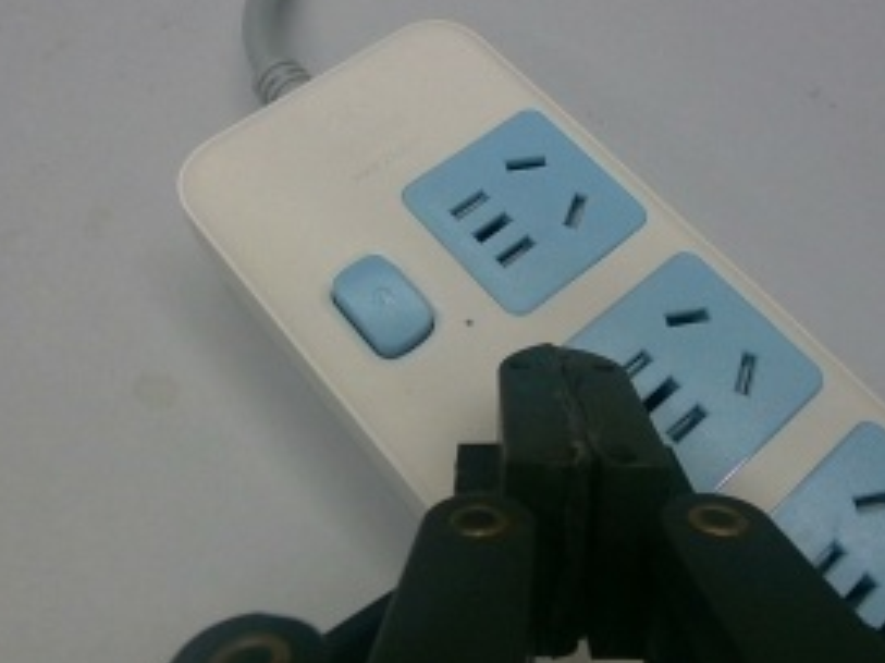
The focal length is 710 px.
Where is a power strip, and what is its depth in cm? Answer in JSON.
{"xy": [432, 233], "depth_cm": 12.7}
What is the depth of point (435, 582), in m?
0.063
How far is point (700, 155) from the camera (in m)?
0.175
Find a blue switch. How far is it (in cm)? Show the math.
Position in the image: (383, 308)
Edge pixels: (345, 268), (419, 342)
Size in pixels = √((419 - 345)² + (342 - 268)²) = 105 px
Physical size ≈ 1.8 cm
Distance = focal length × physical size / size in pixels = 710 × 1.8 / 105 = 12.2 cm
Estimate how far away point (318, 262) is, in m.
0.125
